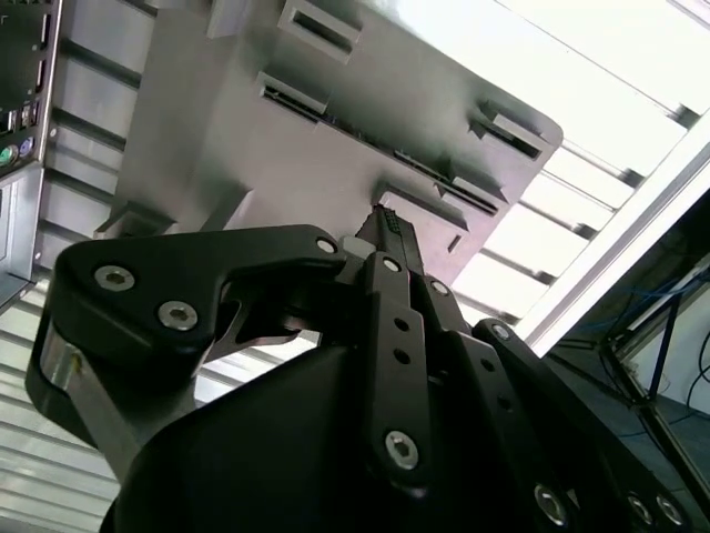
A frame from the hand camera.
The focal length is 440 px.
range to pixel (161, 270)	3 inches
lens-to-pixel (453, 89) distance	9 inches
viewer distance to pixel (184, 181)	10 inches
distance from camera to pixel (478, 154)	10 inches
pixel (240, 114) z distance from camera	9 inches
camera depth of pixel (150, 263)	3 inches
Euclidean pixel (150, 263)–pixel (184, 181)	8 inches
